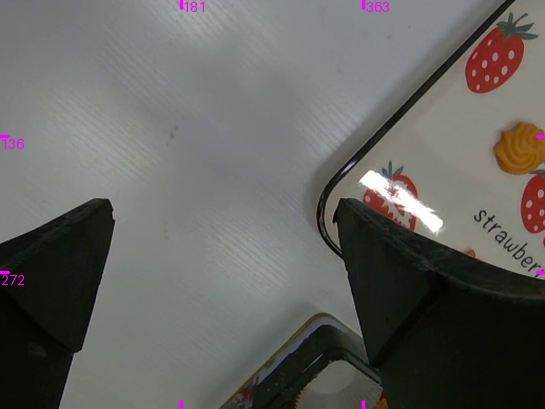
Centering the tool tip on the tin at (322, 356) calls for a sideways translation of 7 cm to the right.
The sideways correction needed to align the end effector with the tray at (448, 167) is 18 cm to the right.
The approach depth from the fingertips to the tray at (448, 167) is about 13 cm.
